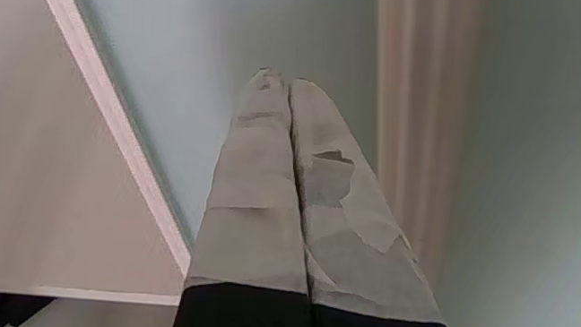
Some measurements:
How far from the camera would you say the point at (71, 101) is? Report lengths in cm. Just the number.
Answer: 64.2
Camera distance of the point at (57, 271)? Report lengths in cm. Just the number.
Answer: 50.4
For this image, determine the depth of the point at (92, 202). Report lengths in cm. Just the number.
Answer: 55.1
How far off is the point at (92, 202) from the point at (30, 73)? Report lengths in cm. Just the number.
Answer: 23.7
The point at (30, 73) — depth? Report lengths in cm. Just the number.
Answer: 68.1
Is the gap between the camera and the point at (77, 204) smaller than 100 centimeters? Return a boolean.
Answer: true
